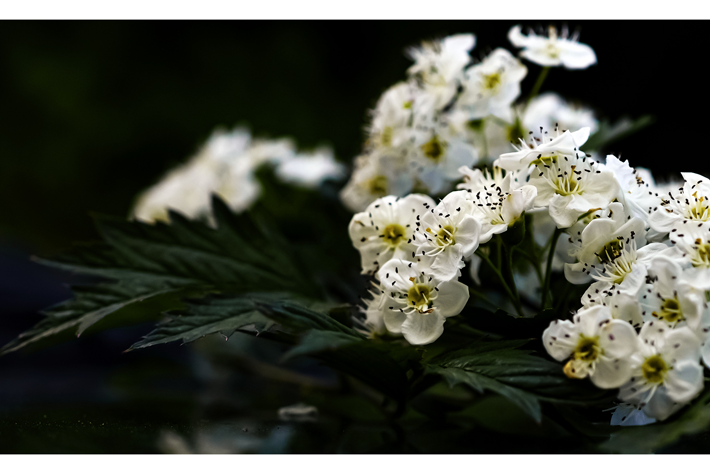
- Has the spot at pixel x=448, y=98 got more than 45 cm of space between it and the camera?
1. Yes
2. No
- 2
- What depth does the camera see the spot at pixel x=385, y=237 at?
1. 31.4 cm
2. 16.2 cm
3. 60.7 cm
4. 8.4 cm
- 2
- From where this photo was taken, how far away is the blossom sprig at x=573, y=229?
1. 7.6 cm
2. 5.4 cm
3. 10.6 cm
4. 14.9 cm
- 4
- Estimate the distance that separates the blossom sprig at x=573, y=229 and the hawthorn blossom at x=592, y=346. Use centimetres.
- 2.1 cm.
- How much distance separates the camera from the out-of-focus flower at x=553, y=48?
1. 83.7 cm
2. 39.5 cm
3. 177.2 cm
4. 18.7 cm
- 4
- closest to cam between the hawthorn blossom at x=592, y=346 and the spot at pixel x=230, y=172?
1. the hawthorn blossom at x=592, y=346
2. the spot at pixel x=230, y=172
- 1
